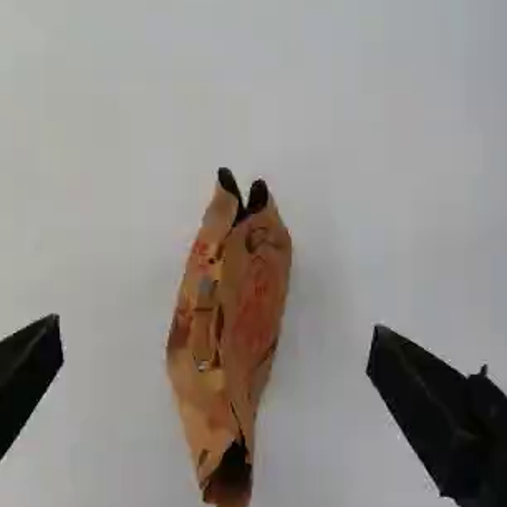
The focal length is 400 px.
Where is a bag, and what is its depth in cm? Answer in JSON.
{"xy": [234, 333], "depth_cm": 47.8}
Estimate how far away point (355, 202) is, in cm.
78.5
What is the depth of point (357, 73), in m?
0.816
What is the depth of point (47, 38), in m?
0.814
